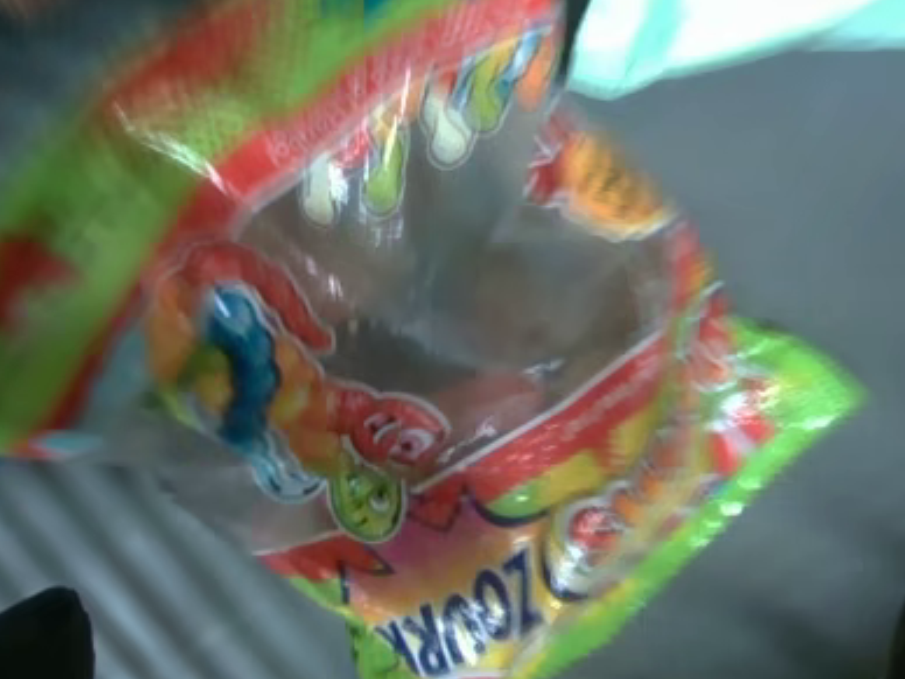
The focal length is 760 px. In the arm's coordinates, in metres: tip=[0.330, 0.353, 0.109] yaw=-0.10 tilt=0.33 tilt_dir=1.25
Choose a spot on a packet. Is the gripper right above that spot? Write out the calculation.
Packet: pixel (332, 290)
Where the gripper would land: (450, 480)
Gap right in the picture ≈ -0.026 m
Gap up in the picture ≈ 0.041 m
Picture right, in the arm's axes = (cos(yaw), sin(yaw)) = (cos(-0.10), sin(-0.10)) = (0.995, -0.100)
Picture up, in the arm's axes = (-sin(yaw), cos(yaw)) = (0.100, 0.995)
Move = gap right × picture right + gap up × picture up = -0.026 × (0.995, -0.100) + 0.041 × (0.100, 0.995) = (-0.022, 0.043) m
Target = tip + move = (0.330, 0.353) + (-0.022, 0.043) = (0.308, 0.396) m
Length of the move = √((-0.022)² + 0.043²) = 0.048 m
Lined up (within 0.02 m)? 0.048 ≥ 0.02, so no
